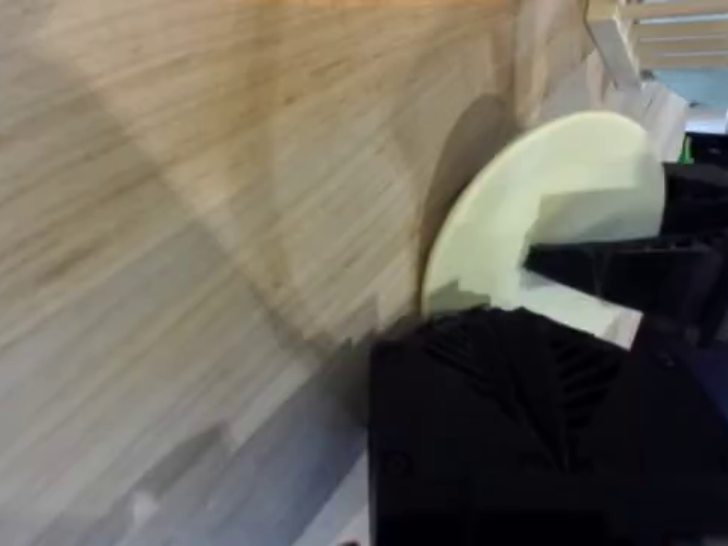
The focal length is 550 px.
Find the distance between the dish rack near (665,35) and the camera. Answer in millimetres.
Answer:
Around 312mm.
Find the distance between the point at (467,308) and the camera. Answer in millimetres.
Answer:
Around 190mm.
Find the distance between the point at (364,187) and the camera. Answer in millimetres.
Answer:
Around 150mm.
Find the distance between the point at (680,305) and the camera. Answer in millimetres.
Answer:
Around 184mm.
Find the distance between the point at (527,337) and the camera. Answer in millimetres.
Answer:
Around 171mm.
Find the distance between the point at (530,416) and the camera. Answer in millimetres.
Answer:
Around 139mm.
